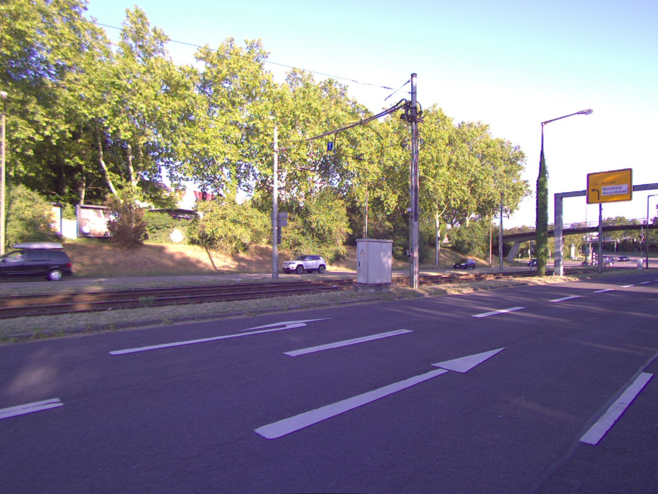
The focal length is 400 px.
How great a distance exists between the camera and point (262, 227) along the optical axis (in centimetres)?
4095

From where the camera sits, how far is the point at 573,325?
8877 millimetres

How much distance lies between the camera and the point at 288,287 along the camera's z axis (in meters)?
16.2

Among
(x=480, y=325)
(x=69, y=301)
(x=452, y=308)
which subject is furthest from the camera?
(x=69, y=301)

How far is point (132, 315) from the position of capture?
26.4 feet

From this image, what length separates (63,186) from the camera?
3644 centimetres

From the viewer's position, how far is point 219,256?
1498 inches

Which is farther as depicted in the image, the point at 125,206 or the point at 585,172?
the point at 125,206

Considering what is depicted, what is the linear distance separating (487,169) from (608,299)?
5445 cm

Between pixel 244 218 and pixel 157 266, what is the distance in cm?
982

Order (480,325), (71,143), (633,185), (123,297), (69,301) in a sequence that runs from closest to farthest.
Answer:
(480,325)
(69,301)
(123,297)
(633,185)
(71,143)

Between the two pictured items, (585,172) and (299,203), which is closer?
(585,172)

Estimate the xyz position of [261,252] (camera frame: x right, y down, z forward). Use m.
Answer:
(-7.07, 0.58, 42.58)

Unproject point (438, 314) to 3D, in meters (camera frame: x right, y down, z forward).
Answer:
(2.69, 1.59, 9.96)

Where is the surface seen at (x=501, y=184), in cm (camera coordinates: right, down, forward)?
(3120, -1094, 7351)

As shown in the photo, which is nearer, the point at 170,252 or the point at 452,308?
the point at 452,308

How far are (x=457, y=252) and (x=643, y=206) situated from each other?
88.1ft

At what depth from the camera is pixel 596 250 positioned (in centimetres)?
3665

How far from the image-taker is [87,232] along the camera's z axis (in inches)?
1443

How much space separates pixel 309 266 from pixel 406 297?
22911 mm

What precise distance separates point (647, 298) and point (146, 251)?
33.3m

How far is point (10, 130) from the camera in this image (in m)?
25.6

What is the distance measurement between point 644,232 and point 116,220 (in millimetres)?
65840
